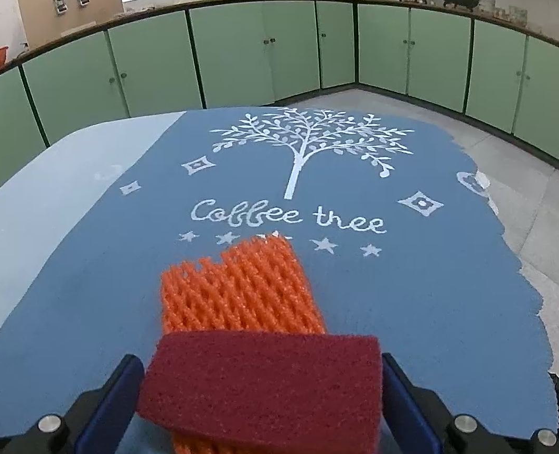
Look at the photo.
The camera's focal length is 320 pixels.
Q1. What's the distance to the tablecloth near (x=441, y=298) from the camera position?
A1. Approximately 14.9 cm.

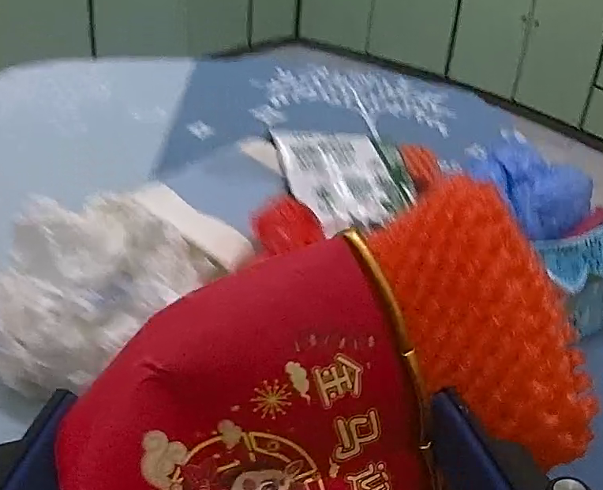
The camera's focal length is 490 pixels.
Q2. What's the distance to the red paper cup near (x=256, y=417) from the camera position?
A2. Approximately 9.3 cm.

